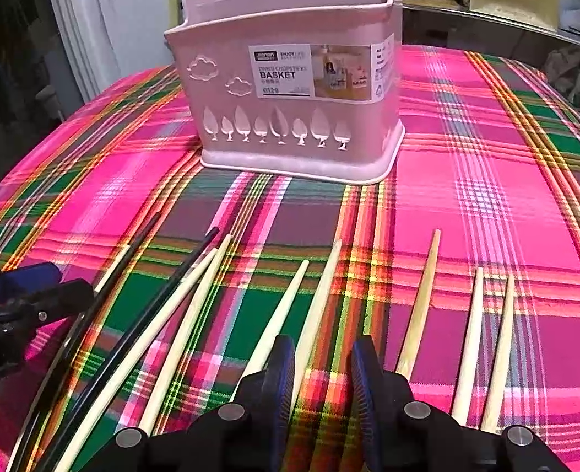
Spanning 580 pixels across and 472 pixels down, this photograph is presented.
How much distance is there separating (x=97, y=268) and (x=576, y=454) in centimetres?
27.0

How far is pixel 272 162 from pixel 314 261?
89 millimetres

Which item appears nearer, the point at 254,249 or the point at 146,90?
the point at 254,249

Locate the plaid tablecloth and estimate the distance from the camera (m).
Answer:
(515, 200), 0.175 m

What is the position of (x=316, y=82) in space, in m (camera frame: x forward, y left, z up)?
(0.175, -0.013, 0.085)

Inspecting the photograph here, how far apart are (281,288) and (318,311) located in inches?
0.89

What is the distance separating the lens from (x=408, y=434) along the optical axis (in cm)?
6.8

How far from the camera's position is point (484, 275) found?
14.3cm

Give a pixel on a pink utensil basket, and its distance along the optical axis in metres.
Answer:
(295, 96), 0.186 metres

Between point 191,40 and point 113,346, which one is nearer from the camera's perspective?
point 113,346

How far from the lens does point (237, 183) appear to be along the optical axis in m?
0.227

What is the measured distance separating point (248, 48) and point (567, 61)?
1.421 m

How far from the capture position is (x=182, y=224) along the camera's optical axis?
0.206 metres

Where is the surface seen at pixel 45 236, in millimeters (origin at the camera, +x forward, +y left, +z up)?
(233, 208, 4)

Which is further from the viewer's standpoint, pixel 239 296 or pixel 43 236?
pixel 43 236

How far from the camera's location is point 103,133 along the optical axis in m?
0.370

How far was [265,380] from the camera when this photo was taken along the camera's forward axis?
9.0 cm

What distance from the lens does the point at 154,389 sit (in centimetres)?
12.9

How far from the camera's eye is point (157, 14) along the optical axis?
40.97 inches
